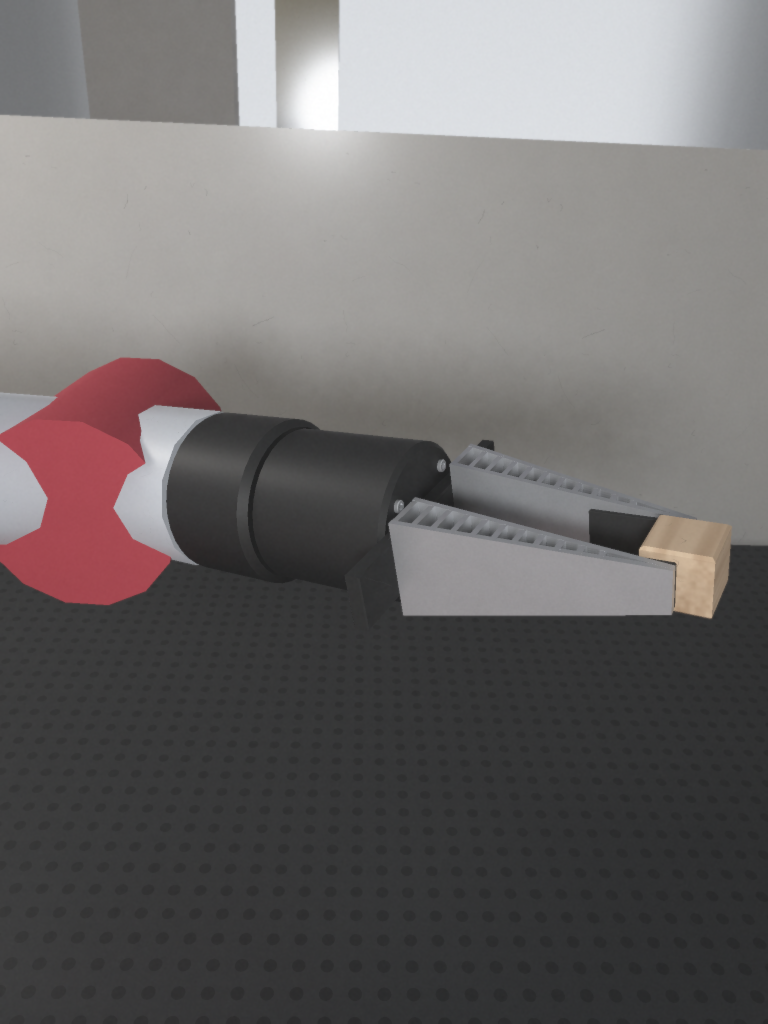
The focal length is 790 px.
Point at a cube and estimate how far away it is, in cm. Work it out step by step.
Location: (692, 560)
Endpoints: (676, 611), (690, 519)
Size in pixels = √((690 − 676)² + (611 − 519)²) = 93 px
True size ≈ 3.0 cm
Depth = focal length × true size ÷ size in pixels = 790 × 3.0 ÷ 93 = 25.5 cm
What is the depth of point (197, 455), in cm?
32.2
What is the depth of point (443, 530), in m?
0.263
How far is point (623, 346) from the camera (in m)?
0.795
